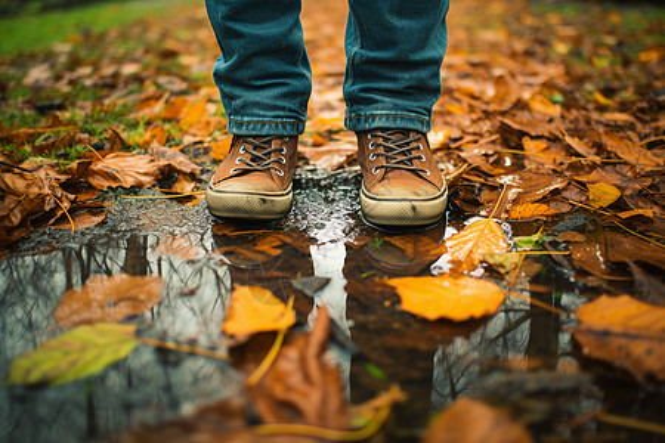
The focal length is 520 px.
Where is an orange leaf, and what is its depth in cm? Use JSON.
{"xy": [448, 297], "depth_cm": 46.5}
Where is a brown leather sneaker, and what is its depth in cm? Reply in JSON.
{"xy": [399, 179], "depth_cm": 61.6}
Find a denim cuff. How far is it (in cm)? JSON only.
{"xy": [387, 121], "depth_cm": 65.3}
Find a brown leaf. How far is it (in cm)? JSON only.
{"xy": [303, 383], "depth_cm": 36.6}
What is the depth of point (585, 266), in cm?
52.1
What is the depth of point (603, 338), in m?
0.41
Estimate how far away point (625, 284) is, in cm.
49.4
